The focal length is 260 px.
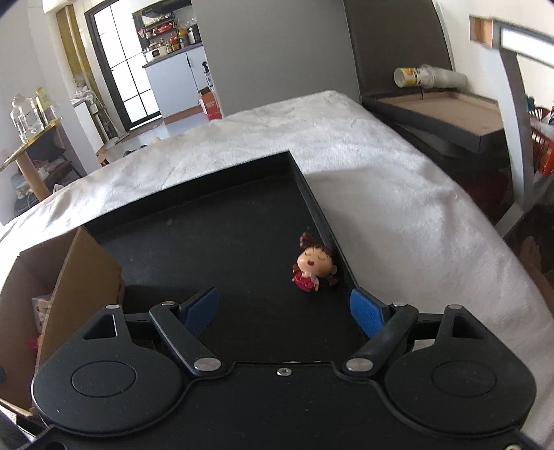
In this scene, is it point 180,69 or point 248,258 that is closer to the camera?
point 248,258

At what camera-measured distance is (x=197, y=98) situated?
2323mm

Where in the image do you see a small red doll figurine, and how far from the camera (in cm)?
(312,265), 21.2 cm

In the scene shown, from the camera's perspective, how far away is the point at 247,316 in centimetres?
21.6

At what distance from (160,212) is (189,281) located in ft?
0.50

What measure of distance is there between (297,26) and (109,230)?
4.801ft

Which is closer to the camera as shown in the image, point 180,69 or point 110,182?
point 110,182

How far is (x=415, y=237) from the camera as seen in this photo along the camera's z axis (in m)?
0.23

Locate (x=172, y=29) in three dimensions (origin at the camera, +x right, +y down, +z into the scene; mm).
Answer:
(-1223, -2172, 2004)

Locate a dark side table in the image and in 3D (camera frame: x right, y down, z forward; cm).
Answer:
(446, 114), at (40.5, -28.4, 50.9)

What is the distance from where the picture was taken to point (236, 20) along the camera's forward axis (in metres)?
1.08

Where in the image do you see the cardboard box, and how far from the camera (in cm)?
[86, 273], 18.9 cm

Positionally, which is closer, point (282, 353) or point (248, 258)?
point (282, 353)

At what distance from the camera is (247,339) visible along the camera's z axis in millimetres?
201

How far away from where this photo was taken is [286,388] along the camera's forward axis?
0.164 ft

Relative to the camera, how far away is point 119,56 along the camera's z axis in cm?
208.1

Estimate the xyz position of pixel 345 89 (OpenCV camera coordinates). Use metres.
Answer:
(0.393, -0.900, 1.477)

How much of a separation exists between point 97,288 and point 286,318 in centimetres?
18.4

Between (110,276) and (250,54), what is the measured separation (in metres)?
1.46

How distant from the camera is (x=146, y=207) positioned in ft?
1.13
